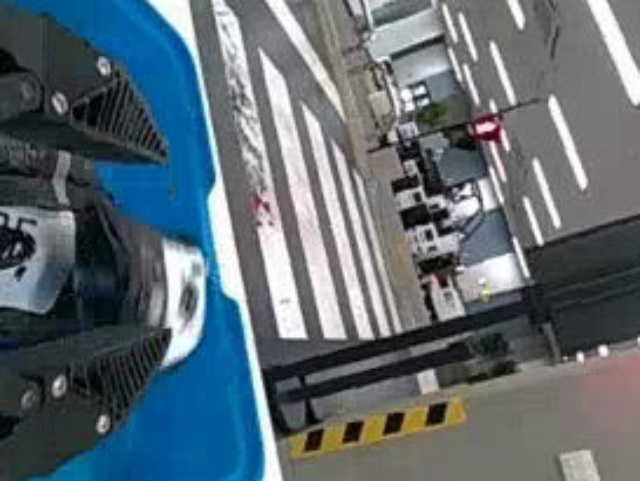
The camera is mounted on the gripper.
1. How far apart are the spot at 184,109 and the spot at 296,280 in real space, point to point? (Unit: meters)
My estimate is 2.68 meters.
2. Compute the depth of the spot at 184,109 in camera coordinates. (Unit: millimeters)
Approximately 375 millimeters.
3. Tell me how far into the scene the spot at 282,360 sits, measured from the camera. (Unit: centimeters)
The camera is 254 centimeters from the spot at 282,360.
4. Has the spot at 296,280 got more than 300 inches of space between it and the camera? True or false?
False.
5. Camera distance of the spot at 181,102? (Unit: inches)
It's about 15 inches away.
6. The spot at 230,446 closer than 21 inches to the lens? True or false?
True.
